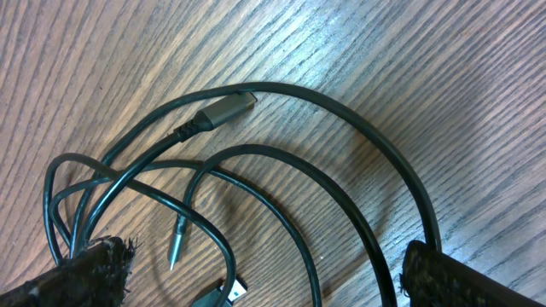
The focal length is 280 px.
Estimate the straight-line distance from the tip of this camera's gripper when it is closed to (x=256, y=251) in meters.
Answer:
0.07

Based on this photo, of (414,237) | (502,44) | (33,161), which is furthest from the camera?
(33,161)

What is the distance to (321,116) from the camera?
13.7 cm

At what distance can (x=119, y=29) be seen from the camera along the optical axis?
155 mm

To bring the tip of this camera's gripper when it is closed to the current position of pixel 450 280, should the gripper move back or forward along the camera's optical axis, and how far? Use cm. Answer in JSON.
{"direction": "back", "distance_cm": 2.4}

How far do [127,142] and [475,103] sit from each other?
0.18 metres

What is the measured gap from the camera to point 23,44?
17.4cm

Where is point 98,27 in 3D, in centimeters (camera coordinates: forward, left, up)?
(15.9, 9.9, 7.2)

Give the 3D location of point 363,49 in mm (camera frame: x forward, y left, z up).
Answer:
(126, -43, 47)

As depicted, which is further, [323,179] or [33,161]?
[33,161]

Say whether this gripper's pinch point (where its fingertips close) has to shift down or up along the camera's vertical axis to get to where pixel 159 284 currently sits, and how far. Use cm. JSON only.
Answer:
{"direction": "down", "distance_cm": 5.5}

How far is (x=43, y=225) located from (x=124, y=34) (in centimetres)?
15.6

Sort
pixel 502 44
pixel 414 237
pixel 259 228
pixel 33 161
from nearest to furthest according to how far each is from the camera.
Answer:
pixel 502 44 < pixel 414 237 < pixel 259 228 < pixel 33 161

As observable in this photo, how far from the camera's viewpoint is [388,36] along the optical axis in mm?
123

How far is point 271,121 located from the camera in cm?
14.4

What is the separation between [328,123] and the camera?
137 millimetres

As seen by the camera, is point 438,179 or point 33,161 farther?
point 33,161

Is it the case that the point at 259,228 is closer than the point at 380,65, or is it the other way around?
the point at 380,65

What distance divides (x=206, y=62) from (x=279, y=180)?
7.4 centimetres

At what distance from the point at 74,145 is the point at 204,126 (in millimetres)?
113

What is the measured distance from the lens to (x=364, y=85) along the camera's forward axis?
0.424 feet

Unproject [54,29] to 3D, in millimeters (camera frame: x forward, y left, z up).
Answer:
(166, 131, 75)

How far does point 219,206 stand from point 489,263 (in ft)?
0.46

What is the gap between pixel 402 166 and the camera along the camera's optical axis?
0.391 feet

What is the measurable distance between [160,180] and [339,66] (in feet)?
0.40

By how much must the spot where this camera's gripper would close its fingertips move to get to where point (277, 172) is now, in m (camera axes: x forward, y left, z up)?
(0.054, -0.004, 0.024)

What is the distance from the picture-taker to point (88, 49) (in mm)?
163
